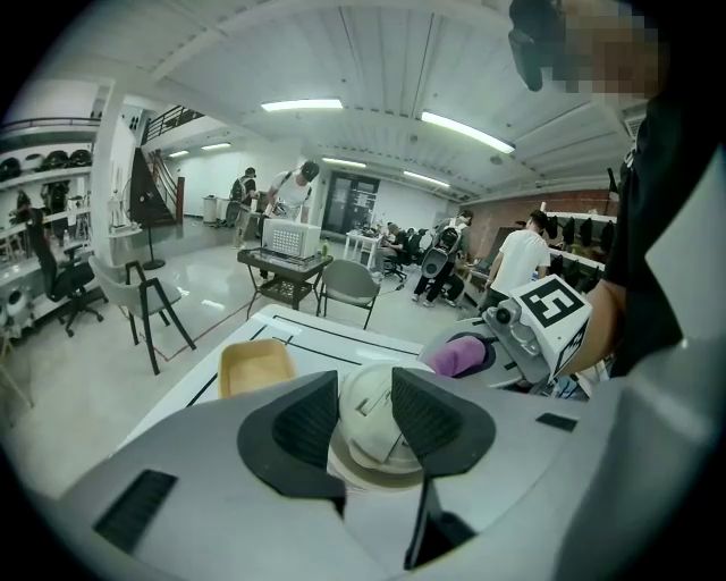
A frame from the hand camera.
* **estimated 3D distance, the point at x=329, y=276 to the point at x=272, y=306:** 3 ft.
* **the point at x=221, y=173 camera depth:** 12 ft.
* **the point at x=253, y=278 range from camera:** 4 ft.
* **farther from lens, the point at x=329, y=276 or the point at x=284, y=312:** The point at x=329, y=276.
